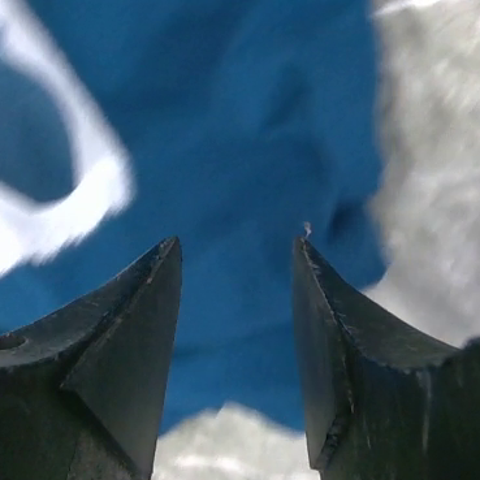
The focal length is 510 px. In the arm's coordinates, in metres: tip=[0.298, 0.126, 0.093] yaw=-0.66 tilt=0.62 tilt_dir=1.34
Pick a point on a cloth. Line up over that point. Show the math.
Cloth: pixel (109, 65)
Going straight down, the gripper lands at: (286, 182)
Offset right in the picture ≈ -0.070 m
Offset up in the picture ≈ 0.047 m
Picture right, in the arm's axes = (cos(yaw), sin(yaw)) = (cos(-0.66), sin(-0.66)) = (0.790, -0.613)
Picture up, in the arm's axes = (-sin(yaw), cos(yaw)) = (0.613, 0.790)
Move = offset right × picture right + offset up × picture up = -0.070 × (0.790, -0.613) + 0.047 × (0.613, 0.790) = (-0.026, 0.080) m
Target = tip + move = (0.298, 0.126) + (-0.026, 0.080) = (0.272, 0.206) m
Distance to move = √((-0.026)² + 0.080²) = 0.084 m
Already lined up (within 0.02 m)? 0.084 ≥ 0.02, so no
